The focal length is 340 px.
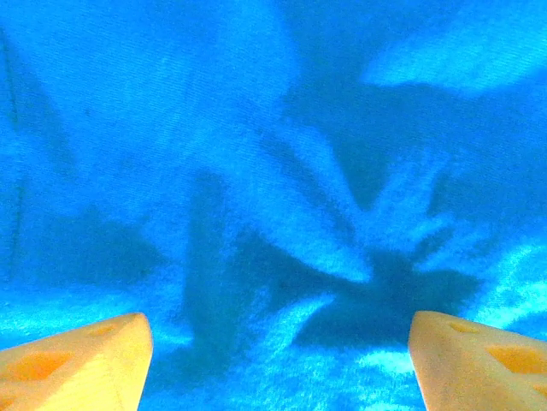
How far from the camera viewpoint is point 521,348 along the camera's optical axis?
7.0cm

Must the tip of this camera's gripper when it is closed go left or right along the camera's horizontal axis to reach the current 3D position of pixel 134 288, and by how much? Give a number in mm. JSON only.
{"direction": "left", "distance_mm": 44}

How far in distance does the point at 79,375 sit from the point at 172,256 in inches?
1.60

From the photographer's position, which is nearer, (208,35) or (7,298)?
(208,35)

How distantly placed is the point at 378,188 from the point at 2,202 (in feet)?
0.35

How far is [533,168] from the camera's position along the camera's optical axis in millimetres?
89

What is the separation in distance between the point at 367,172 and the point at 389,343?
5.3 cm

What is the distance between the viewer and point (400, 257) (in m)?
0.10

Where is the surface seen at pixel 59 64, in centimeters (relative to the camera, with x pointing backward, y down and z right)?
(-8.7, -3.7, -5.6)

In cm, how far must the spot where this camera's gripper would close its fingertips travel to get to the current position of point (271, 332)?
1.1

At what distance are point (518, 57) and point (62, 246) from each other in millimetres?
135

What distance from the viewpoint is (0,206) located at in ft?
0.32

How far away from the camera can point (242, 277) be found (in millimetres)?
99

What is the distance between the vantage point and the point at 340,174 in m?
0.09

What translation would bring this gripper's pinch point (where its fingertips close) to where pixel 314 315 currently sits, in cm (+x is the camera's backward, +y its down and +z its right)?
(-0.8, -0.2, 1.1)

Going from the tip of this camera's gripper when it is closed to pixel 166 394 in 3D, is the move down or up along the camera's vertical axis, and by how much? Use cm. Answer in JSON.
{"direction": "down", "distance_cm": 2.7}

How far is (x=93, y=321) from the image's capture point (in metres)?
0.11

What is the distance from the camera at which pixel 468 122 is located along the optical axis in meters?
0.09

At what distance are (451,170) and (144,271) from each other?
92 millimetres

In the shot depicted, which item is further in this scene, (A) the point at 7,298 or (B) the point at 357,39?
(A) the point at 7,298

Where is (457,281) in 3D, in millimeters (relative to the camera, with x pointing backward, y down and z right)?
(-97, 22, 53)

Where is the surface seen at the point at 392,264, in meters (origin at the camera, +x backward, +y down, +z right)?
(-0.096, 0.017, 0.034)

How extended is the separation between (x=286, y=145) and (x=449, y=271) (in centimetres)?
5.9

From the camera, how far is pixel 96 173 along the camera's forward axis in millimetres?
94
